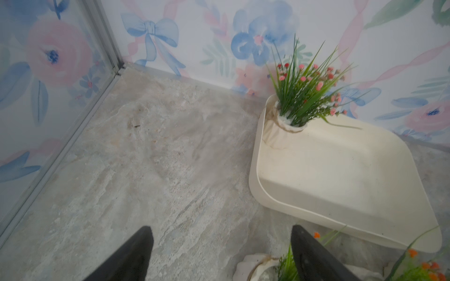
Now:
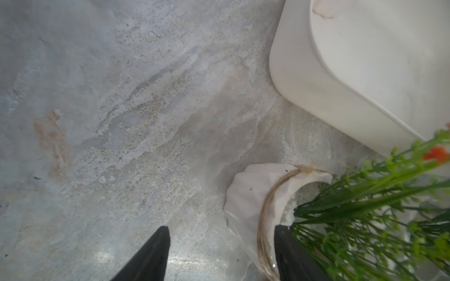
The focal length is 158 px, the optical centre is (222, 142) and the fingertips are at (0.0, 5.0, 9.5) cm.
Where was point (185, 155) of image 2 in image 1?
[205, 253]
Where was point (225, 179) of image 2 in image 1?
[231, 267]
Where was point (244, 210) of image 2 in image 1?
out of view
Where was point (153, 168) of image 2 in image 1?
[187, 264]
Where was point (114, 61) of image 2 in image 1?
[168, 202]
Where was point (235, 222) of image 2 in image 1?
out of view
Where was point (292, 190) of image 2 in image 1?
[259, 273]
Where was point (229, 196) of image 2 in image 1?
[234, 280]
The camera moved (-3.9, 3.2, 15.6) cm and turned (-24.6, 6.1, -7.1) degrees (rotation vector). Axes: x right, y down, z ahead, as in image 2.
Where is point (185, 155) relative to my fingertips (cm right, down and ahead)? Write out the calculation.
Match in image 1: (205, 253)
Lens distortion: small, but non-square pixels can throw off triangulation
Estimated depth ≈ 16.5 cm
Right of the camera = (x − centre x) × depth / focal length = (185 − 222) × 16.5 / 158 = -3.9 cm
Down from the camera = (y − centre y) × depth / focal length = (155 − 142) × 16.5 / 158 = 1.4 cm
From the fingertips = (right, down, depth) − fingertips = (-3.9, 1.4, 16.5) − (0.0, 5.0, 9.5) = (-3.9, -3.6, 7.0) cm
Would closing now pinch that exact spot? no
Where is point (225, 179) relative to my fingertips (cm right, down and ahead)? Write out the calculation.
Match in image 1: (231, 267)
Lens distortion: small
Corrected for the turn = (231, 267) rotated by (24.6, -6.1, 7.1) degrees = (205, 180)
Shift in x = 205 − 225 = -20 px
Pixels from centre = 205 − 222 = -17 px
Depth = (focal length × move right − pixels from centre × move ahead) / shift = (158 × (-3.9) − (-17) × 15.6) / (-20) = (-616.2 − (-265.2)) / (-20) = -351 / (-20) = 17.6 cm
Right of the camera ≈ 0.4 cm
Down from the camera ≈ 3.8 cm
From the fingertips = (right, down, depth) − fingertips = (0.4, 3.8, 17.6) − (0.0, 5.0, 9.5) = (0.4, -1.2, 8.1) cm
Would closing now pinch that exact spot? no
